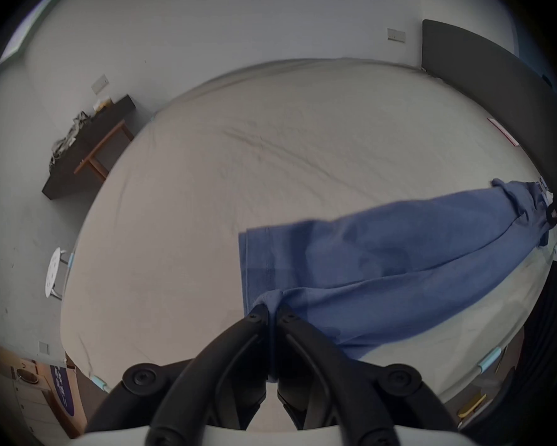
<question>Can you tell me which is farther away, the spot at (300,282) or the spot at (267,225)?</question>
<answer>the spot at (267,225)</answer>
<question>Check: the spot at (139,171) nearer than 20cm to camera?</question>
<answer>no</answer>
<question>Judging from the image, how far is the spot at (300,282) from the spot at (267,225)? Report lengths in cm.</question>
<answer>8.6cm</answer>
